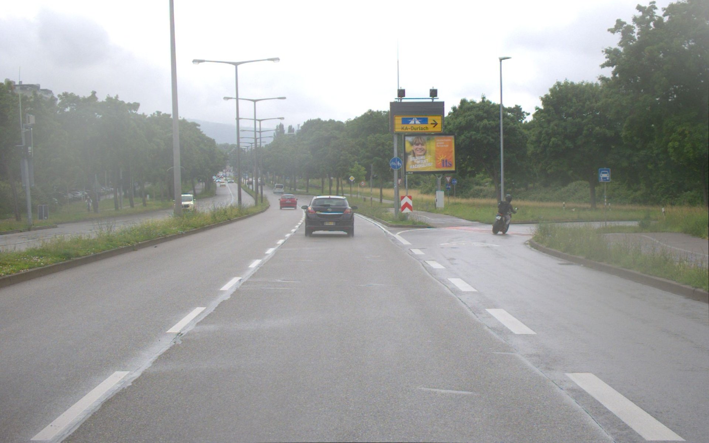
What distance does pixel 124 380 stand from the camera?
9.82 m

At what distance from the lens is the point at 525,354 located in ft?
38.4

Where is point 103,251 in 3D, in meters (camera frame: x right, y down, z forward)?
(-5.27, 0.74, 26.75)

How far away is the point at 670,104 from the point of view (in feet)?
194

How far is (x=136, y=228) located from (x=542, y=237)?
1305 cm

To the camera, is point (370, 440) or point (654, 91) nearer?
point (370, 440)

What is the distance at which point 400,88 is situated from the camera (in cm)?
6039

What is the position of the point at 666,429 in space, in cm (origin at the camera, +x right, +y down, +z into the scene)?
(202, 135, 811)

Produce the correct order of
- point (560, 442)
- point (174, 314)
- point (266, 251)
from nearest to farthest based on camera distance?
point (560, 442) < point (174, 314) < point (266, 251)

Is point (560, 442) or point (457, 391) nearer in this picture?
point (560, 442)

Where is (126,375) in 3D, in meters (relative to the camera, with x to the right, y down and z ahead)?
(-1.79, 1.25, 10.03)

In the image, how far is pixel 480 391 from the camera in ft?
30.9

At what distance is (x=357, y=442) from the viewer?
7.62m

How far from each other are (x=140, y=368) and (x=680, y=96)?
57.6 m

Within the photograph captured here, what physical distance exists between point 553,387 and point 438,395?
106cm

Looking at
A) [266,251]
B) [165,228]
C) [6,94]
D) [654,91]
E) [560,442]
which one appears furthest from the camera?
[6,94]

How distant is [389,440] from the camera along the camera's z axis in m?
7.66

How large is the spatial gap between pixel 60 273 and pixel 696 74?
4349 centimetres

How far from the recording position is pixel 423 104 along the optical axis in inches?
2241

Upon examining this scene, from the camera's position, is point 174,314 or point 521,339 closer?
point 521,339

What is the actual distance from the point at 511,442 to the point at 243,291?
10.6 meters

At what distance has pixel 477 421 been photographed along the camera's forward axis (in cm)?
828

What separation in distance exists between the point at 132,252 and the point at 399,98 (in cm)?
3369
